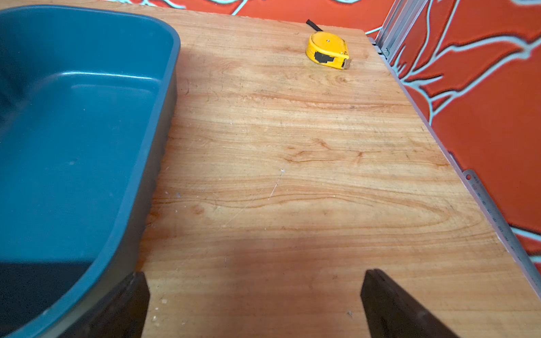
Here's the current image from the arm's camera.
Is the yellow tape measure @ x=327, y=50 or the dark blue tray @ x=40, y=137 the nearer one?
Answer: the dark blue tray
Depth to the spot at x=461, y=127, please. Roughly is fine.
Answer: 334 mm
I need to know: is the spot at x=125, y=226 nearer the camera than the spot at x=383, y=0 is? (yes/no)
Answer: yes
Determine whether the spot at x=401, y=196 is positioned farther from the camera than the spot at x=271, y=52. (yes/no)
Answer: no
Could you estimate how far the spot at x=223, y=69 is from the camera? Roughly is fine.
Answer: 290 mm
Say the depth of the spot at x=218, y=272. Roughly is fine.
Answer: 161 mm
